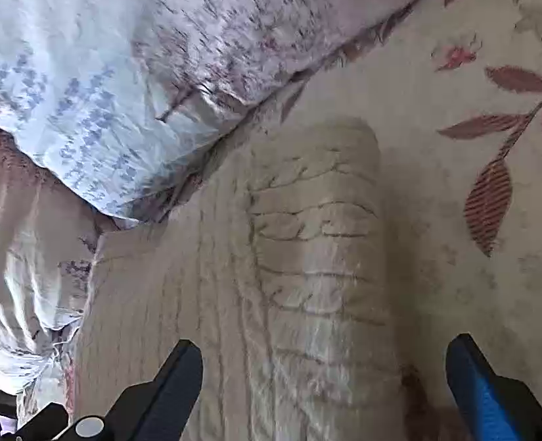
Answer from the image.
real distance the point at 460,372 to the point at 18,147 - 0.385 m
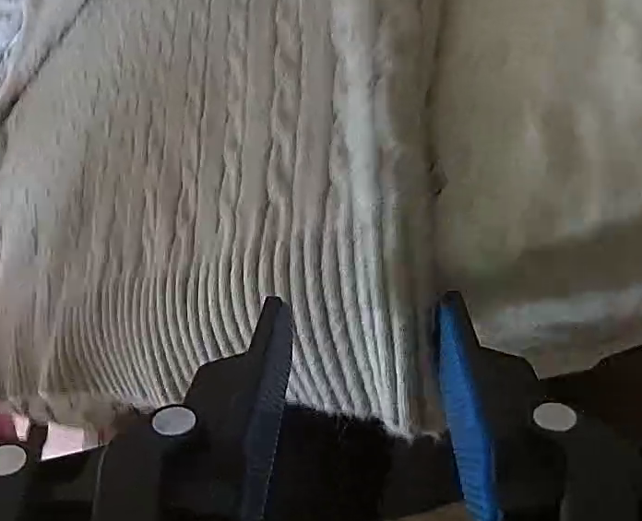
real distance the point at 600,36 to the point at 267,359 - 0.090 m
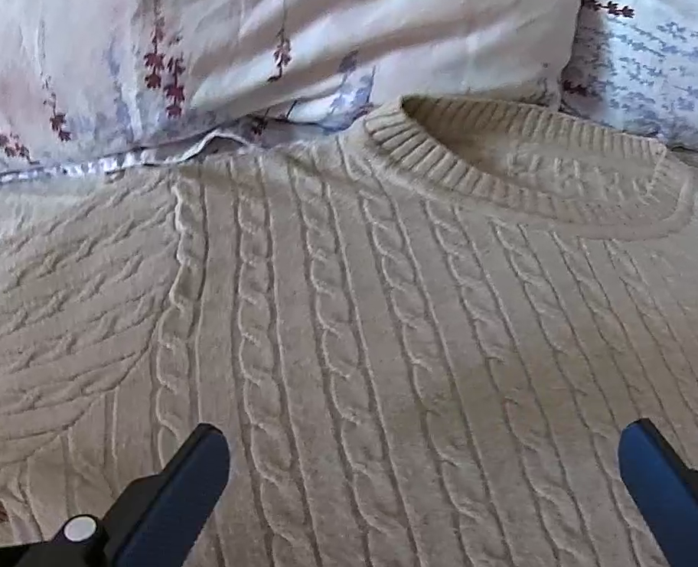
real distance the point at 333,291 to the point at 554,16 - 0.201 m
